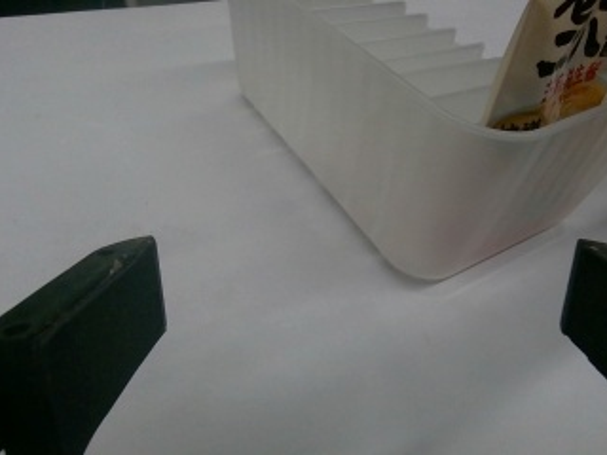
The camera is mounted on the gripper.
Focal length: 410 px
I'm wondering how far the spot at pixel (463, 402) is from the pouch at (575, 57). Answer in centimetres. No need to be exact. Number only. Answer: 14
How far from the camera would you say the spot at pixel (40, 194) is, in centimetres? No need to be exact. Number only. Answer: 23
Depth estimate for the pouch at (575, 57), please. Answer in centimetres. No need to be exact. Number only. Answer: 16
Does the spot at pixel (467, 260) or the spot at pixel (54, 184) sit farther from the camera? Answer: spot at pixel (54, 184)
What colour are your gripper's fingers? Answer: They are very dark, close to black.
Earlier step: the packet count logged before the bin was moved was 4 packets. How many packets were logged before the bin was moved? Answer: 4 packets
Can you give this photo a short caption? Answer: A white plastic bin holding a printed packet stands on a white surface between two dark gripper fingers.
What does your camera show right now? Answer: I see a white table with a ribbed white container on it, a packet with Japanese writing inside the container, and my two dark gripper fingers at the left and right edges.
